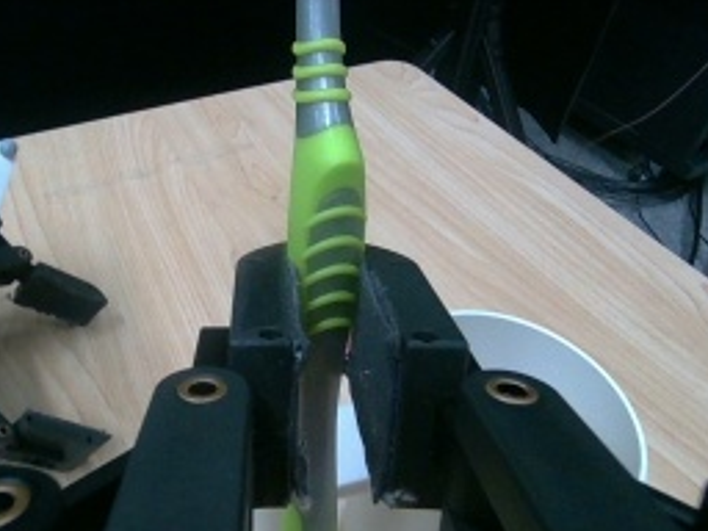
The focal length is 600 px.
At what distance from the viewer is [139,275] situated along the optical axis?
336 mm

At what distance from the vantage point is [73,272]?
0.331 meters

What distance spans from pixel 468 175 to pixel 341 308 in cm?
35.8

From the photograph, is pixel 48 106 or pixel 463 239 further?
pixel 48 106

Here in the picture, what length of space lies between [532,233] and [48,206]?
0.310 meters

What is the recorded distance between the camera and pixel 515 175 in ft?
1.462

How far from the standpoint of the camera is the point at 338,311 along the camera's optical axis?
0.321 feet

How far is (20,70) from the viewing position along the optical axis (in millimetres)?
731

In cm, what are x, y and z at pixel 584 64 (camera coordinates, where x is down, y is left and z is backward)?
(-42.5, -48.0, -136.0)

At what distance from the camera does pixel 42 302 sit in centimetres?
27.7

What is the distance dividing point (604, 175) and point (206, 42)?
1.050 meters

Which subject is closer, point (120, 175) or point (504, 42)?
point (120, 175)

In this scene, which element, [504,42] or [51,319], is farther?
[504,42]

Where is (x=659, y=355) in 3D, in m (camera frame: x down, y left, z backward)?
(0.047, -0.156, -0.338)

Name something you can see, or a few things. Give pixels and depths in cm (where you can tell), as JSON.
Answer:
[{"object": "white cup", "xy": [548, 366]}, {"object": "toothbrush", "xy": [322, 217], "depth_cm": 9.3}]

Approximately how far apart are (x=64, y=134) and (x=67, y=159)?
34 mm

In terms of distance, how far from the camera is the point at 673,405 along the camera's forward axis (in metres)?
0.315

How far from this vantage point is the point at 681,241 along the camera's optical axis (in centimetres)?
141.7
